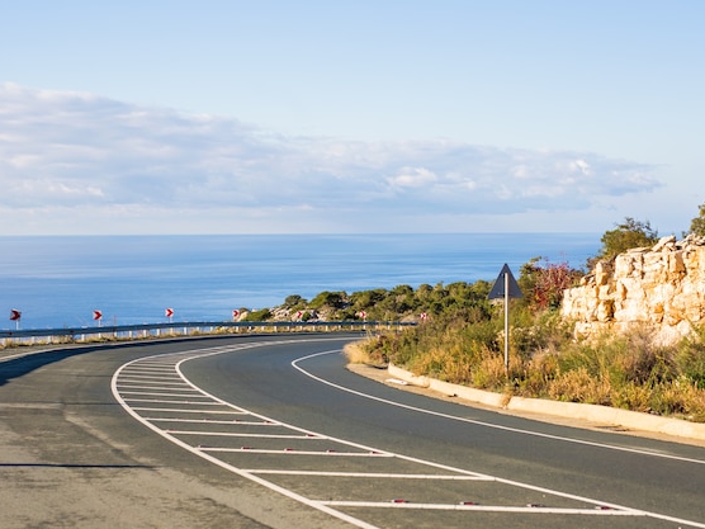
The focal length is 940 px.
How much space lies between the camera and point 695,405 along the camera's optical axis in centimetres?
1638

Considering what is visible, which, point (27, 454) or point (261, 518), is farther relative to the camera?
point (27, 454)

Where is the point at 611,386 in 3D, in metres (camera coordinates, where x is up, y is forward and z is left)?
(-2.43, 18.67, -5.17)

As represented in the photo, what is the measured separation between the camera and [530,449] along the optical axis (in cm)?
1421

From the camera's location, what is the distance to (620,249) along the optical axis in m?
29.3

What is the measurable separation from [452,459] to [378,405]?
7005mm

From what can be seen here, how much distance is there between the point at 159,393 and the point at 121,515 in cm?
1227

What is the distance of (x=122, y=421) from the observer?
16.7 metres

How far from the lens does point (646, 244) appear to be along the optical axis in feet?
93.9

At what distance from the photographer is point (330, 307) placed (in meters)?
74.3

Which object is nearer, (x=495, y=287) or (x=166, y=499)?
(x=166, y=499)

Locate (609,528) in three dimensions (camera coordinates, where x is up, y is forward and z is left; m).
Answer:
(-2.64, 9.38, -2.57)

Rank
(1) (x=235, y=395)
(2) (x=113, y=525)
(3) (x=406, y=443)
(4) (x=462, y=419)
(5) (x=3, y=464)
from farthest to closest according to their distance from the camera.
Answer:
1. (1) (x=235, y=395)
2. (4) (x=462, y=419)
3. (3) (x=406, y=443)
4. (5) (x=3, y=464)
5. (2) (x=113, y=525)

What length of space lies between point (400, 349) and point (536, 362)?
9770mm

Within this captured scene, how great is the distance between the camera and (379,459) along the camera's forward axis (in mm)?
13176

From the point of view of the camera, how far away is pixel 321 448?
14.1m

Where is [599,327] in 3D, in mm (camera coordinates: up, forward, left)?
(-1644, 24299, -6395)

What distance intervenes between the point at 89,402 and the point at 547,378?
9972mm

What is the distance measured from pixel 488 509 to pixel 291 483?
2563mm

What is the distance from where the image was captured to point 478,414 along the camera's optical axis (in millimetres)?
18736

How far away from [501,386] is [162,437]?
9266 mm

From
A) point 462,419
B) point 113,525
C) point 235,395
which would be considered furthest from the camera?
point 235,395

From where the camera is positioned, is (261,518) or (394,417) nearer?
(261,518)
